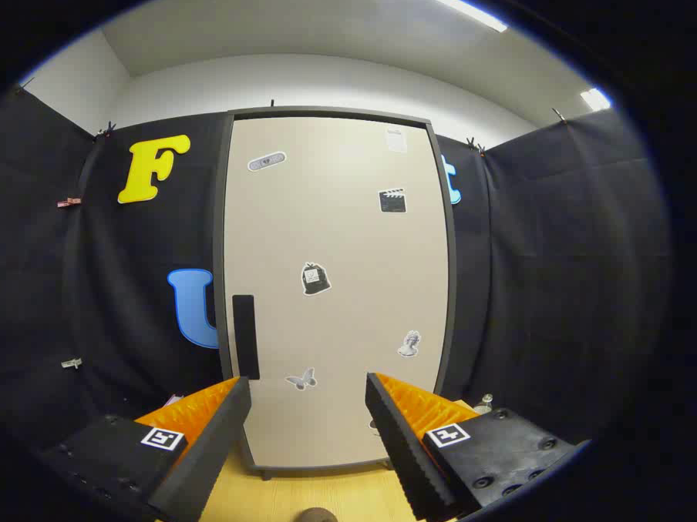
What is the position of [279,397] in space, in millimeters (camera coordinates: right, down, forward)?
(-97, 240, 322)

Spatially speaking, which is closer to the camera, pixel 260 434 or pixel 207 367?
pixel 260 434

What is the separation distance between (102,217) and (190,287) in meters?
0.461

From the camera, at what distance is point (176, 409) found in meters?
0.081

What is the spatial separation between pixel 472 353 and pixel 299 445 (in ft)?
2.790

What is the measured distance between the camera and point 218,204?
31.4 centimetres

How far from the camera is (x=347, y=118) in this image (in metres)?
0.362

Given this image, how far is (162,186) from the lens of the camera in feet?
2.063

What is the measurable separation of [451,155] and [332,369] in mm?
1035

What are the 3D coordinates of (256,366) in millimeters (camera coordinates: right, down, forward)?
(-128, 176, 317)

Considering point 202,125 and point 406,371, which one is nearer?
point 406,371

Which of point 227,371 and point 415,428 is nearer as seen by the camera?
point 415,428

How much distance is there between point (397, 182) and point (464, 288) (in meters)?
0.713

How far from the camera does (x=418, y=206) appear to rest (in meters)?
0.377

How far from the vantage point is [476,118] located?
45.63 inches

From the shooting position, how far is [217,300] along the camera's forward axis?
12.29 inches

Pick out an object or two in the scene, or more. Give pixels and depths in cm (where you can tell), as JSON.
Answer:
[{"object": "shoe cabinet", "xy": [336, 239], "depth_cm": 34.8}, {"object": "wooden floor", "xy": [310, 496]}, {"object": "black vertical handle", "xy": [245, 336], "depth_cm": 31.6}]

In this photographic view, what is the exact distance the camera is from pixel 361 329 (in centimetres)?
35.1
